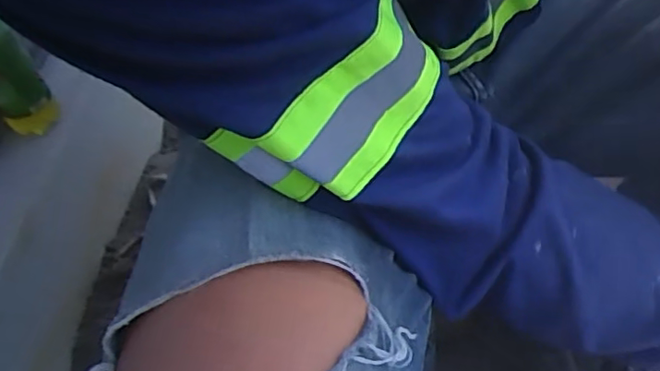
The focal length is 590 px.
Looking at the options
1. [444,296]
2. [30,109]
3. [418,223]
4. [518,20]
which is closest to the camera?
[418,223]

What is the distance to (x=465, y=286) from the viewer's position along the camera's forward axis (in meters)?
0.309

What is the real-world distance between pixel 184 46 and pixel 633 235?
0.886 feet

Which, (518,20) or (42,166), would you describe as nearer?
(518,20)

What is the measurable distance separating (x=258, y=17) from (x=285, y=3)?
12mm

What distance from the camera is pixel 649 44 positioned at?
36.1cm

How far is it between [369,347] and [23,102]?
0.595m

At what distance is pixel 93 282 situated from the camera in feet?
2.436

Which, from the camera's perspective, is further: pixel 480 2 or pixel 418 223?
pixel 480 2

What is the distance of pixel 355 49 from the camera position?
0.234 metres

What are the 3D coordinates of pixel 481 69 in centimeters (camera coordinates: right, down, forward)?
(10.0, -7.6, 38.1)

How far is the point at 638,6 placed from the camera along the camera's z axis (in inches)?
14.67

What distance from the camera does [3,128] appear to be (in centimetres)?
70.0

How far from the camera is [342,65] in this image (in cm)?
23.6

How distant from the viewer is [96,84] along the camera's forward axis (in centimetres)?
77.7

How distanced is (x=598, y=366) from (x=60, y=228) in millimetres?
582

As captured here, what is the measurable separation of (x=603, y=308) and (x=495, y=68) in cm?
16.4

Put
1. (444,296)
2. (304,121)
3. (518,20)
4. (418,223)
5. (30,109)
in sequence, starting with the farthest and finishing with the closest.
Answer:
(30,109) > (518,20) > (444,296) > (418,223) > (304,121)

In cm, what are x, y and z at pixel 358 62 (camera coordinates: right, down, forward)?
(1.2, -5.0, 23.9)

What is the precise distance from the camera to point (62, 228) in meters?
0.689

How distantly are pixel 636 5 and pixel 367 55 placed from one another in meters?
0.240

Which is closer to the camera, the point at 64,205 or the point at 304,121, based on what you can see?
the point at 304,121

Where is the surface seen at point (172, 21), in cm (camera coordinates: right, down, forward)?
(-5.2, -5.4, 19.6)
